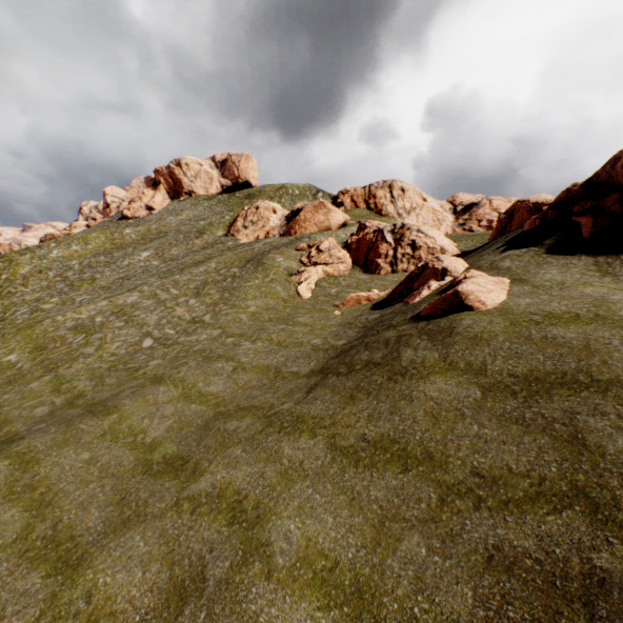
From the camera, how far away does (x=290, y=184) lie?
77882 mm

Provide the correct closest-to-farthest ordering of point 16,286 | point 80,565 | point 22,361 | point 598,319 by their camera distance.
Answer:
1. point 80,565
2. point 598,319
3. point 22,361
4. point 16,286

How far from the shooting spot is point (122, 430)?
527 inches

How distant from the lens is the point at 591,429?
7.57 metres

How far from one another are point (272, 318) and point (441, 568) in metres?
20.8

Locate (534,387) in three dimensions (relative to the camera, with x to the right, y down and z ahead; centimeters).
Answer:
(607, 207, 922)

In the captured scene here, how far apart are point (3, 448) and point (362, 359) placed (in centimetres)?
1462

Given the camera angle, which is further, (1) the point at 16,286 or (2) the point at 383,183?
(2) the point at 383,183

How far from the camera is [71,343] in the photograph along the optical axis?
82.7 feet

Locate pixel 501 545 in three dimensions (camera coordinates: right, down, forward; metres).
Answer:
(3.50, 4.32, 6.27)

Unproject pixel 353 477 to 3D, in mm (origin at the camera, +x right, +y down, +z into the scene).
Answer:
(1068, 4283, 8764)

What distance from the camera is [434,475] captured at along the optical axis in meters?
8.05

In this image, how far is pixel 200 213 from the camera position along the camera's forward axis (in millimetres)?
72947

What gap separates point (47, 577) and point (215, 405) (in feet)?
23.2

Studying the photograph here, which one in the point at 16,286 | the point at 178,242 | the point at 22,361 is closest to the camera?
the point at 22,361

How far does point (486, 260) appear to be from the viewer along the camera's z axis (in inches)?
742

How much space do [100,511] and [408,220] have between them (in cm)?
6282

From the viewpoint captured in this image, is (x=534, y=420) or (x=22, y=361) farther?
(x=22, y=361)

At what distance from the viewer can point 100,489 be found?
10473mm

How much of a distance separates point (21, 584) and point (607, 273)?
21358mm

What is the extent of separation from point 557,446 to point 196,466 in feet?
31.9

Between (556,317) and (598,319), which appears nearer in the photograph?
(598,319)

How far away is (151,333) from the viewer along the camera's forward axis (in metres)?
25.9
